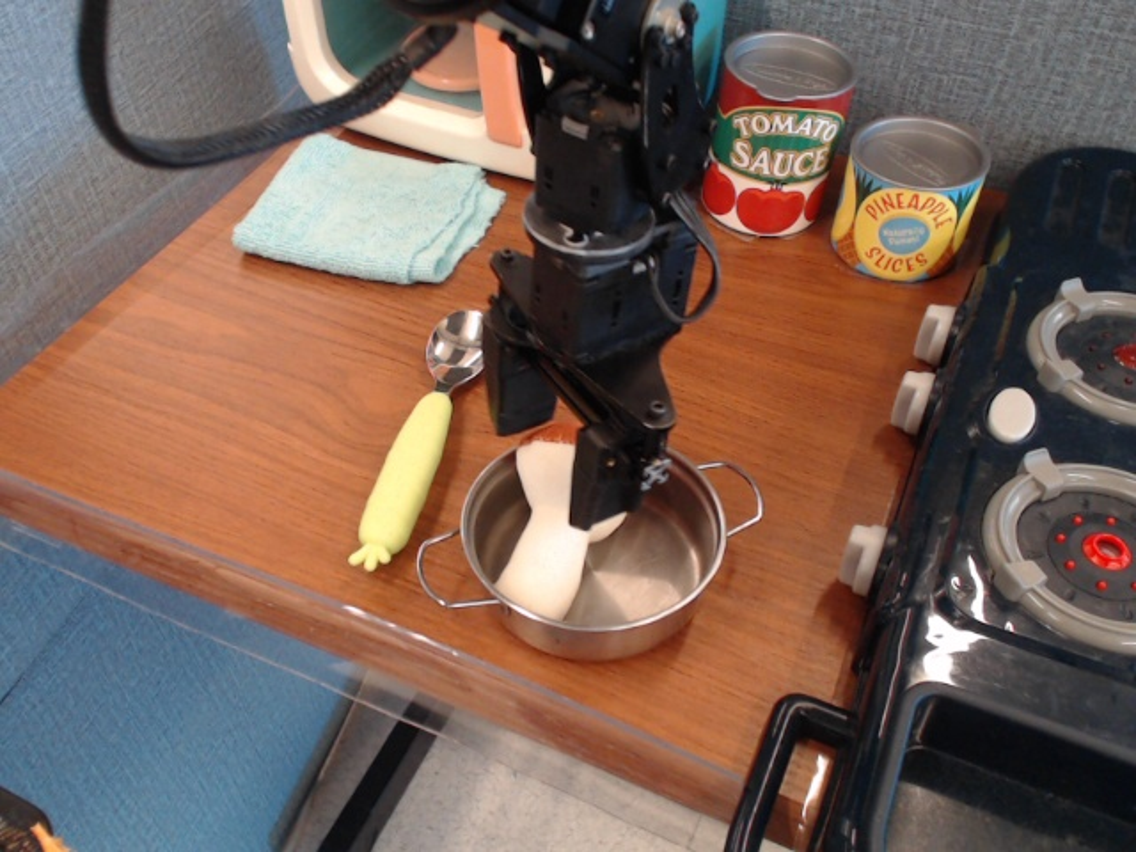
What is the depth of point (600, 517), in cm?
37.9
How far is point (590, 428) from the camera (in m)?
0.344
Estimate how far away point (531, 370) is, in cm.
40.0
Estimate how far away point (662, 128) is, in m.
0.293
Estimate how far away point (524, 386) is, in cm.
40.2
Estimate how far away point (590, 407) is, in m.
0.356
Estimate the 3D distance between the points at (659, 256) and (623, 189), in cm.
3.3
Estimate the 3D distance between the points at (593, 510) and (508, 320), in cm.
7.4
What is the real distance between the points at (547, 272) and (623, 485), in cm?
8.2
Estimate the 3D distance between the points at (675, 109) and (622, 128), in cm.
1.6
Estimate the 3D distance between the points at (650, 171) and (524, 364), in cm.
11.4
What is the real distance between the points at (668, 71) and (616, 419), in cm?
10.9
